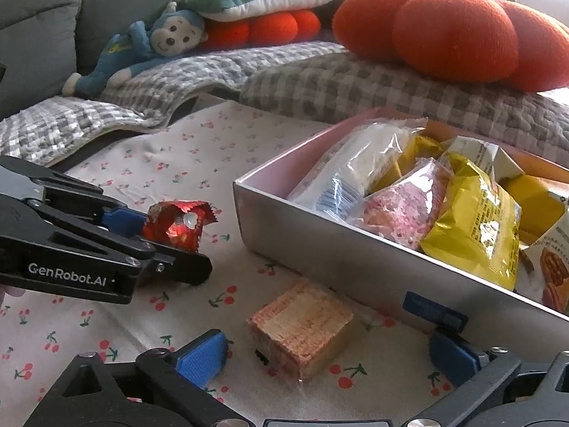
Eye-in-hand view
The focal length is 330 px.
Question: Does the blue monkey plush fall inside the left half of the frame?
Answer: Yes.

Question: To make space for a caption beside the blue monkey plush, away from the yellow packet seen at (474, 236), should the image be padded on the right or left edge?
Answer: Left.

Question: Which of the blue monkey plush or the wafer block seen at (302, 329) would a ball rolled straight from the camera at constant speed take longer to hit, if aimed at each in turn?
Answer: The blue monkey plush.

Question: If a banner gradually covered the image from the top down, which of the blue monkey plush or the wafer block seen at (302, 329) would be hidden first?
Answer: The blue monkey plush.

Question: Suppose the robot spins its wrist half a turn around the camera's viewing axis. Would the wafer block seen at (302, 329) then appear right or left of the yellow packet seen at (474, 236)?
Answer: Right.

